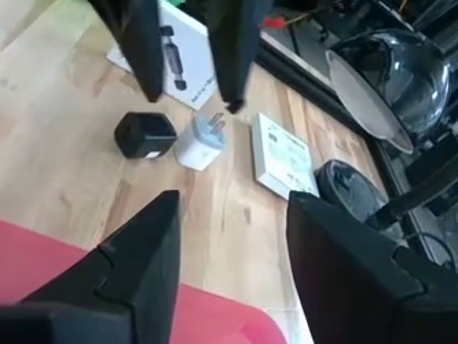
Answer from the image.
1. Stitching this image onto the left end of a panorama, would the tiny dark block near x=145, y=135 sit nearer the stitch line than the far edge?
No.
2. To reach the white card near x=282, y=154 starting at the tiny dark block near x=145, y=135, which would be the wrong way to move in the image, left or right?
Left.
